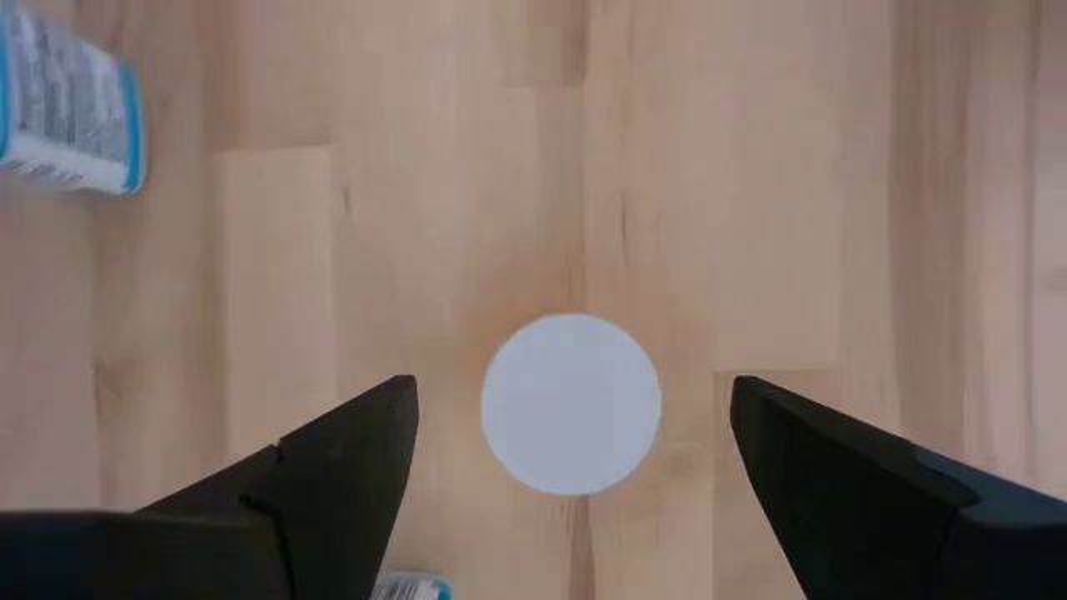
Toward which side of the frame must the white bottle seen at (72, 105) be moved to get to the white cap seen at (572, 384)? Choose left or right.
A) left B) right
B) right
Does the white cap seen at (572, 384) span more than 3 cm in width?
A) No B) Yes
B) Yes
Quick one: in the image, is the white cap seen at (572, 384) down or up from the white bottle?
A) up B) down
B) down
